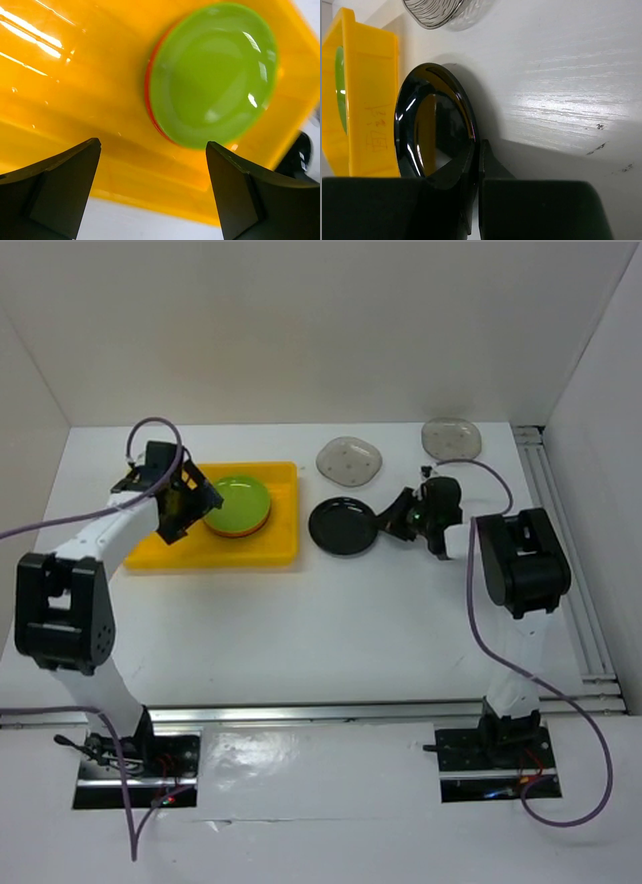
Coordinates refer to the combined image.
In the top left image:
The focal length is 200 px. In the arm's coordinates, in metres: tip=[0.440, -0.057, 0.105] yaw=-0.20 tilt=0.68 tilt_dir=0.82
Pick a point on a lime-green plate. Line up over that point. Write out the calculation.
Lime-green plate: at (215, 75)
Going straight down, the gripper lands at: (126, 115)
Error right in the image: about 0.097 m
Error up in the image: about 0.044 m
Image right, in the arm's axes = (cos(yaw), sin(yaw)) = (cos(-0.20), sin(-0.20)) = (0.980, -0.199)
Image up, in the arm's axes = (-sin(yaw), cos(yaw)) = (0.199, 0.980)
Move = error right * image right + error up * image up = 0.097 * (0.980, -0.199) + 0.044 * (0.199, 0.980) = (0.104, 0.024) m
New position = tip + move = (0.440, -0.057) + (0.104, 0.024) = (0.544, -0.033) m
Distance to move = sqrt(0.104^2 + 0.024^2) = 0.107 m
Lined up before the move (within 0.02 m)? 0.107 >= 0.02, so no
